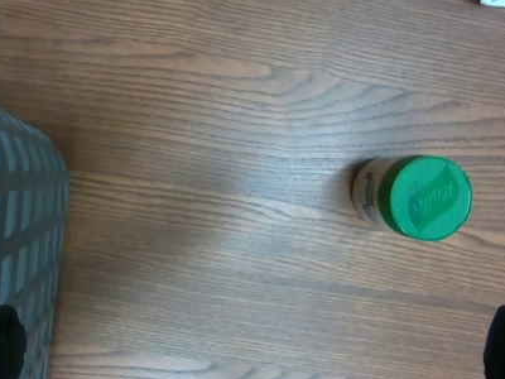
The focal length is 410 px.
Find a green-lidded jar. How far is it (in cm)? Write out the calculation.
Position in the image: (412, 191)
Edges: (412, 157), (412, 236)
Size in the image = 236 − 157 = 79 px
Physical size ≈ 6.0 cm
Depth = focal length × physical size ÷ size in the image = 410 × 6.0 ÷ 79 = 31.1 cm
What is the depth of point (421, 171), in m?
0.307
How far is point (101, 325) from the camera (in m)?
0.385
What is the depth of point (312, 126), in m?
0.385
